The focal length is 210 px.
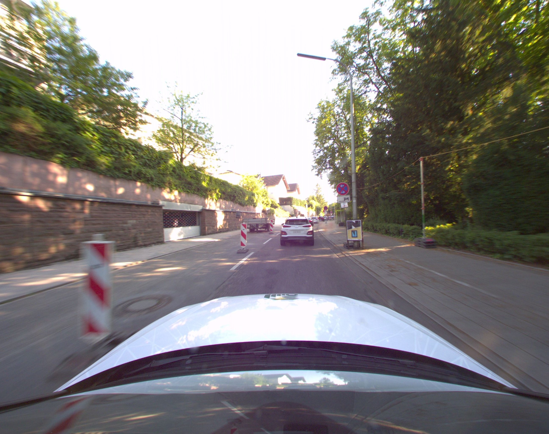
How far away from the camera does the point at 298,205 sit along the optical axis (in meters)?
67.9

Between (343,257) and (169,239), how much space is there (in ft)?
38.6

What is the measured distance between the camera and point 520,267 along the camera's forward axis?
4715 millimetres

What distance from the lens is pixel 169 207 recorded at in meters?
13.7

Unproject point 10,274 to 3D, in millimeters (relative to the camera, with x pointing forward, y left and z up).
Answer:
(5649, 7359, -1600)

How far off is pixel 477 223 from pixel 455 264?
10.8ft

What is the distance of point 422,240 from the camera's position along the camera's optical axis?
7957mm

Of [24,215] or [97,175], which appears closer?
[24,215]

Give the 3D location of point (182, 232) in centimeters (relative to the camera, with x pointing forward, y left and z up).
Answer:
(1557, 725, -123)

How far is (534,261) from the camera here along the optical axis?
495 cm

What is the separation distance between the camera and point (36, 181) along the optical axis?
7041 millimetres

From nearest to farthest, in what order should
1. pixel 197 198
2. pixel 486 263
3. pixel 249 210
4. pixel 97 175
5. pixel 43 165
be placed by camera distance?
1. pixel 486 263
2. pixel 43 165
3. pixel 97 175
4. pixel 197 198
5. pixel 249 210

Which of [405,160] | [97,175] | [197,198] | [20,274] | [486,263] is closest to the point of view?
[486,263]

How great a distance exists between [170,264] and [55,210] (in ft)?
14.6

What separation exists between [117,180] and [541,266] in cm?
1540

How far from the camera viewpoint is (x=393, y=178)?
11.3 metres

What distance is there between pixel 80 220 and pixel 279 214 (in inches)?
1628

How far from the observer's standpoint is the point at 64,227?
7.30 m

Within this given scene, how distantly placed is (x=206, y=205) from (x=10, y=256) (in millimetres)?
13919

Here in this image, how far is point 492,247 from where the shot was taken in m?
5.92

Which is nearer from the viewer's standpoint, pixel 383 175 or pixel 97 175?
pixel 97 175

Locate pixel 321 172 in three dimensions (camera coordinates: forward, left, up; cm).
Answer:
(2976, -630, 620)

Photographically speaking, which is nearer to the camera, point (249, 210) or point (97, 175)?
point (97, 175)
